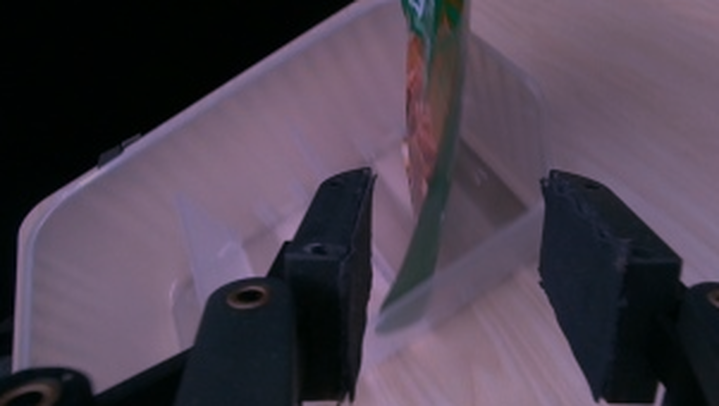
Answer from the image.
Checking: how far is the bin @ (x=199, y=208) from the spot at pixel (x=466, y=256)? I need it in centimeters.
17.3 cm
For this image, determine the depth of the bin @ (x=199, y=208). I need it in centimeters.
31.8 cm
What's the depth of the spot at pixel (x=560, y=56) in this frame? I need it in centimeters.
33.0 cm
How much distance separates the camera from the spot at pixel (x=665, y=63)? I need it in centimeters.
29.3 cm
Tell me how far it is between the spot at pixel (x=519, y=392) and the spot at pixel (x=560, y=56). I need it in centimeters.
21.7 cm
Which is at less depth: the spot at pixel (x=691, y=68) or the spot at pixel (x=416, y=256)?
the spot at pixel (x=416, y=256)
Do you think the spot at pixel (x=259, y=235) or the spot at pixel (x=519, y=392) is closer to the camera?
the spot at pixel (x=519, y=392)
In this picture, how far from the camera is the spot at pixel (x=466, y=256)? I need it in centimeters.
21.8 cm
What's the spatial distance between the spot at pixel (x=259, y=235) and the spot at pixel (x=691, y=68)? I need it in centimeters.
28.3 cm
